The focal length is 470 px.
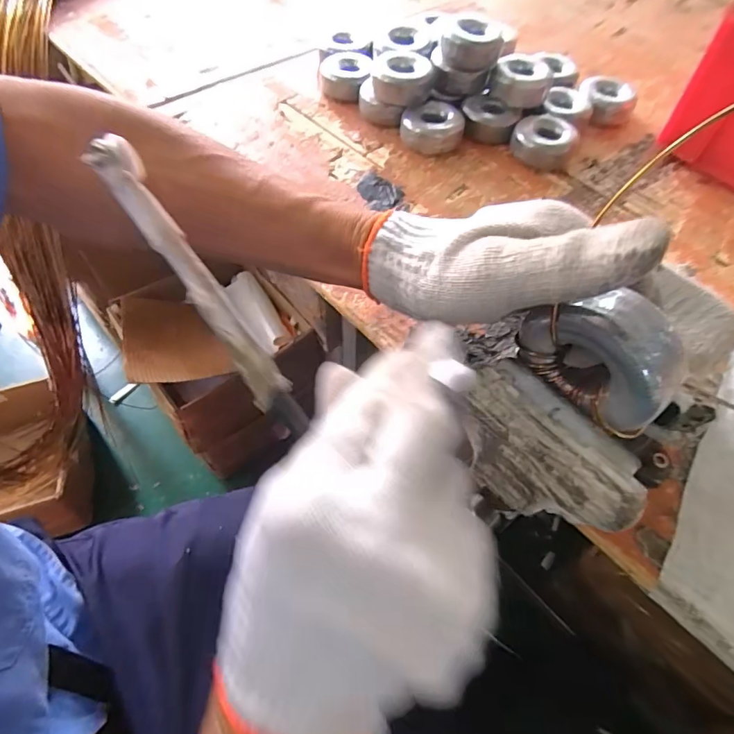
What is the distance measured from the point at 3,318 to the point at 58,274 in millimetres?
837

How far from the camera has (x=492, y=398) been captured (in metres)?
0.247

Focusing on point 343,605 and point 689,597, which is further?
point 689,597

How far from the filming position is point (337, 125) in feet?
1.954

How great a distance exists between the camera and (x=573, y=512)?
0.750 ft

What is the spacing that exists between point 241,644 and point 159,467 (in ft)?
3.683

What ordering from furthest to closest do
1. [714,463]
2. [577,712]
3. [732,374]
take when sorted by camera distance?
[577,712] → [732,374] → [714,463]

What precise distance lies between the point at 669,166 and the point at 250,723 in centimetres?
65.8

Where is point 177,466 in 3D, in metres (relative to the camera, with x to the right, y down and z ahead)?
(-0.479, 0.252, 1.192)

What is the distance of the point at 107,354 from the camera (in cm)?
130.6

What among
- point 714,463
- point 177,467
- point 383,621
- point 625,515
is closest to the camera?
point 383,621

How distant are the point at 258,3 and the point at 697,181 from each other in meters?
0.743

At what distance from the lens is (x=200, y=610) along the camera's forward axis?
15.27 inches

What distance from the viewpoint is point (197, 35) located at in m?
0.745

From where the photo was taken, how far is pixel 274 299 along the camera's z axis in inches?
39.90

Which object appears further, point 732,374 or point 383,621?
point 732,374

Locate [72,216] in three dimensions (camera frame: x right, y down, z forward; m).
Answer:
(-0.176, -0.090, 0.281)

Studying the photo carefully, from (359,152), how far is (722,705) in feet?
3.225

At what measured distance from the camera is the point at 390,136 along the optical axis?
1.879ft

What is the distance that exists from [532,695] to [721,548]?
764mm

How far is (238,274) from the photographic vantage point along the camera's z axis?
1.048m

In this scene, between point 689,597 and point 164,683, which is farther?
point 164,683

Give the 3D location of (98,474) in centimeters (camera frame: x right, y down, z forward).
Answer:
(-64.4, 25.9, 113.0)
